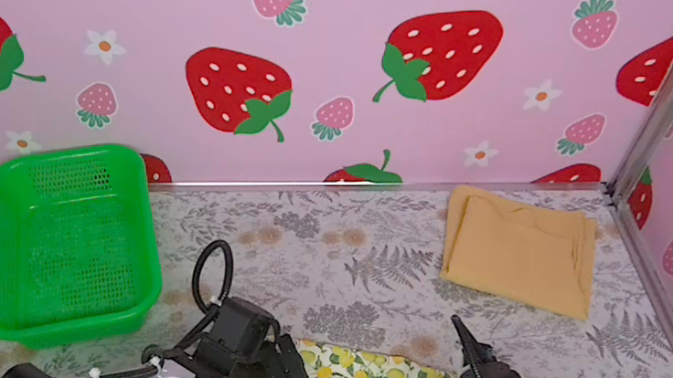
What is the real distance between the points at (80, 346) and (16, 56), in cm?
47.4
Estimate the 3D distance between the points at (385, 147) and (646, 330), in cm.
52.4
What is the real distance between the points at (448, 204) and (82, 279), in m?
0.657
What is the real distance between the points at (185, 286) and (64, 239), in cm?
23.9
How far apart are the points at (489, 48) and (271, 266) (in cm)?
49.9
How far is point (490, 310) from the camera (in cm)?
107.3
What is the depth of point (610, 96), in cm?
113.3
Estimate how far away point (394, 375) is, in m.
0.982
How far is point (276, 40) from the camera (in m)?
1.045
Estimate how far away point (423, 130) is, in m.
1.179
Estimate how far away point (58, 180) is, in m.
1.186
